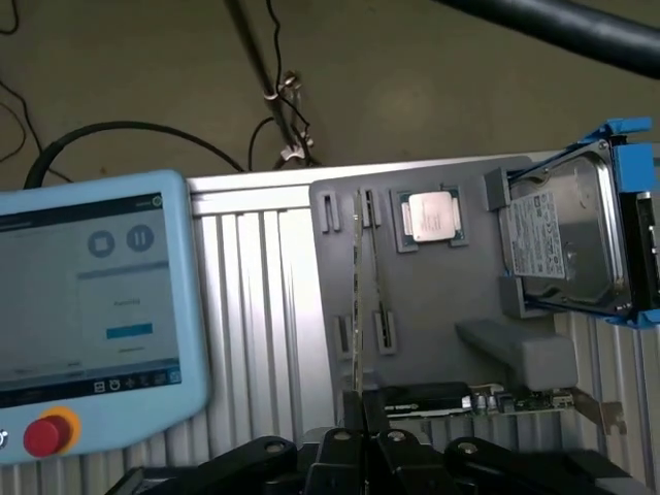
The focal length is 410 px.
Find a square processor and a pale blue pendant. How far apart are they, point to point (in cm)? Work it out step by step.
Square processor: pixel (430, 218), depth ~ 35.7 cm
Pale blue pendant: pixel (94, 309), depth ~ 34.5 cm
Difference across the image ~ 30.1 cm
Depth difference = 35.7 - 34.5 = 1.2 cm
Distance = sqrt(difference across the image**2 + depth difference**2) = sqrt(30.1**2 + 1.2**2) = 30.1 cm
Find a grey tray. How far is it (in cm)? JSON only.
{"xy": [432, 298], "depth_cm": 36.9}
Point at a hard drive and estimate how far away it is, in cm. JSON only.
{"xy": [568, 237], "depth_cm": 26.1}
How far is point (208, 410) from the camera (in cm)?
37.4
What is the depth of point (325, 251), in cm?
37.1
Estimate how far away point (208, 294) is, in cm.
37.7
